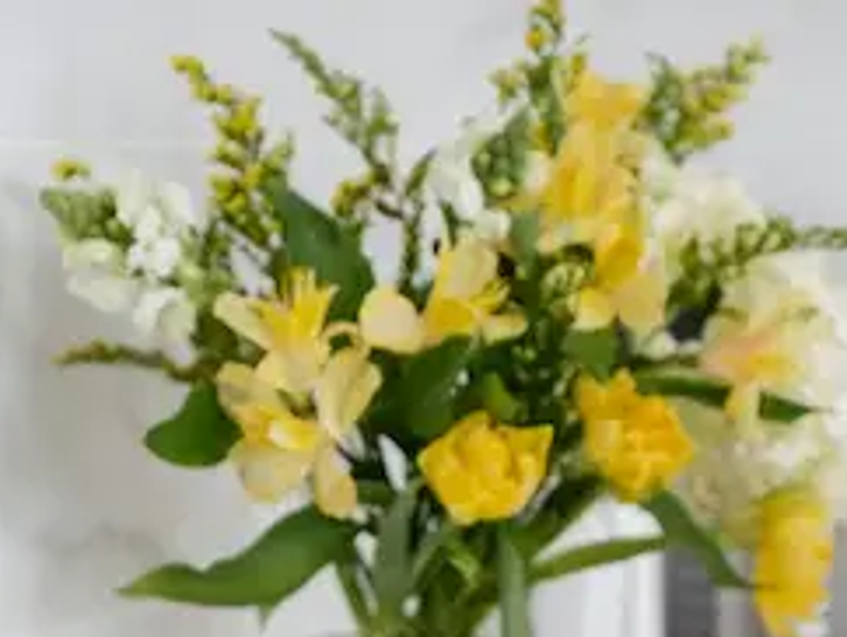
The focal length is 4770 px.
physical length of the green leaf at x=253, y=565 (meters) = 0.09
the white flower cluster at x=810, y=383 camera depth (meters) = 1.92
